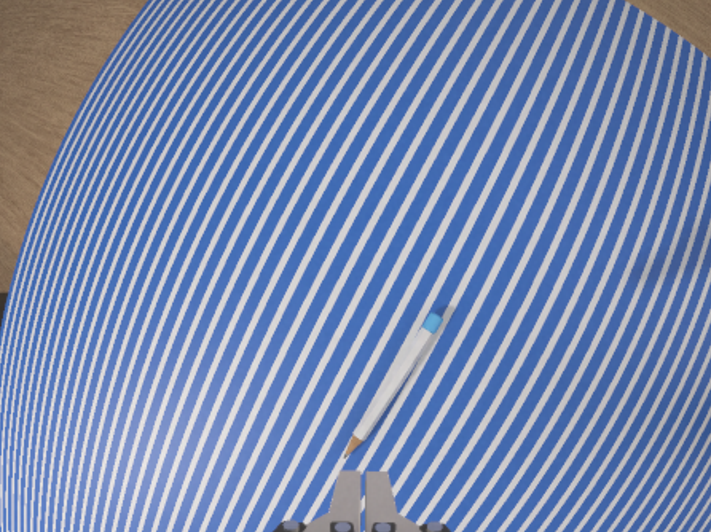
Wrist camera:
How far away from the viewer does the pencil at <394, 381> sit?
I'd estimate 250 millimetres.
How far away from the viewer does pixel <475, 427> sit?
I'd estimate 246 millimetres.
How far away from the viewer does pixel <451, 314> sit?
I'd estimate 257 millimetres.
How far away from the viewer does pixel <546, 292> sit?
I'd estimate 248 millimetres.
